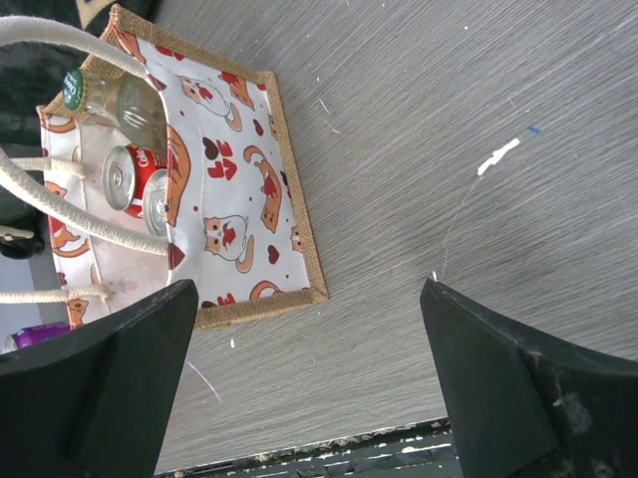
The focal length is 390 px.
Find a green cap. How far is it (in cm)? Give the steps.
Location: (74, 92)
Opposite edges: (74, 69), (74, 110)
Span in the image = 110 − 69 = 41 px
Real span ≈ 2.6 cm
Depth = focal length × real span / span in the image = 390 × 2.6 / 41 = 24.7 cm
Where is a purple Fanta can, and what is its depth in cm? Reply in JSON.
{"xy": [30, 336], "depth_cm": 51.2}
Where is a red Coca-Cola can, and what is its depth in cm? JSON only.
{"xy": [132, 164], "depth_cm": 31.1}
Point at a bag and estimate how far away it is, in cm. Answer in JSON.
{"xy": [240, 239], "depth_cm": 27.7}
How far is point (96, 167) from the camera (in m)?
0.354
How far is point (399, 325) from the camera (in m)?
0.300
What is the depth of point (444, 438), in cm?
28.1
